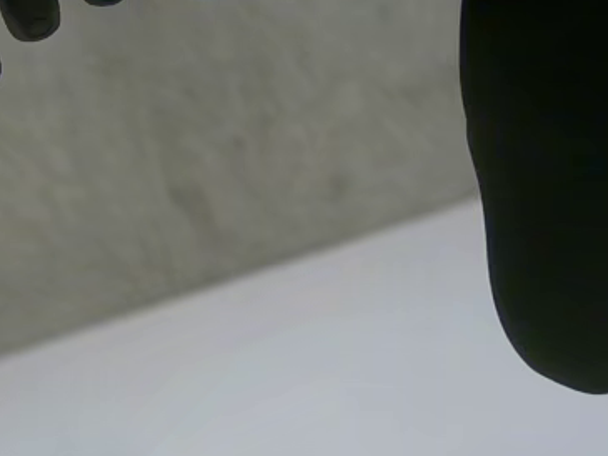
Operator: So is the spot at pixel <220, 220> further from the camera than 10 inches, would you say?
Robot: Yep.
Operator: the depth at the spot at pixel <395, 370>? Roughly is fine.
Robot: About 19 inches.
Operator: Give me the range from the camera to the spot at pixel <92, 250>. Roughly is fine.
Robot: About 26 inches.
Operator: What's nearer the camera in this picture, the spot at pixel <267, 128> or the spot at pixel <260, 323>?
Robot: The spot at pixel <260, 323>.
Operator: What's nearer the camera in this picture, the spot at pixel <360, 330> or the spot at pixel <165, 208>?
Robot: The spot at pixel <360, 330>.
